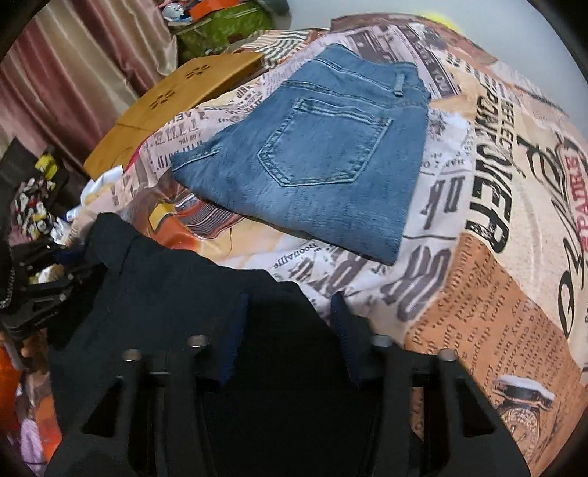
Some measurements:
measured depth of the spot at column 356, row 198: 0.153 m
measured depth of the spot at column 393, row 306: 0.110 m
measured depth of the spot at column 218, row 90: 0.407 m
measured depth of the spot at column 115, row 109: 0.887 m
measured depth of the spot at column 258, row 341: 0.106 m
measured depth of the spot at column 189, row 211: 0.234 m
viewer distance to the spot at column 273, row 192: 0.186 m
